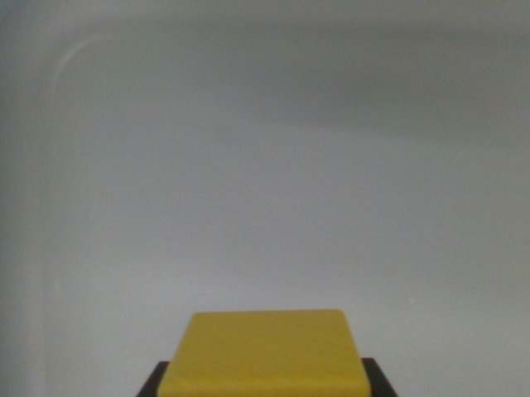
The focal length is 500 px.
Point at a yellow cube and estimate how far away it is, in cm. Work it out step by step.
Pixel: (287, 353)
Opposite edges: (175, 353), (357, 353)
Size in pixels = 357 - 175 = 182 px
Real size: about 4.3 cm
Depth = focal length * real size / size in pixels = 500 * 4.3 / 182 = 11.8 cm
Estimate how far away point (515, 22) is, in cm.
31.2
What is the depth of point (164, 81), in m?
0.32
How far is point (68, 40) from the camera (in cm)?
31.5
